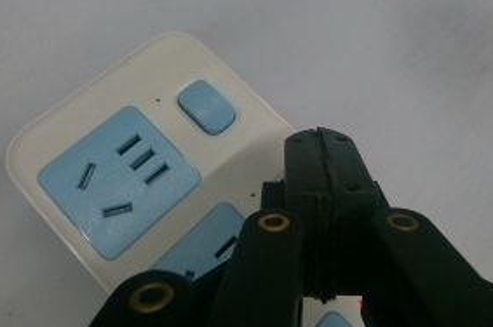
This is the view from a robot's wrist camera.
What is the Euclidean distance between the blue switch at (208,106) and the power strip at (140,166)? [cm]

2.7 cm

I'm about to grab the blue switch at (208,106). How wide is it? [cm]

1.2 cm

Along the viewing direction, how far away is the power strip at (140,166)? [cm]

11.0 cm

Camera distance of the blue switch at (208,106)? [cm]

11.8 cm

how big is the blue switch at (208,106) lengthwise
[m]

0.019 m

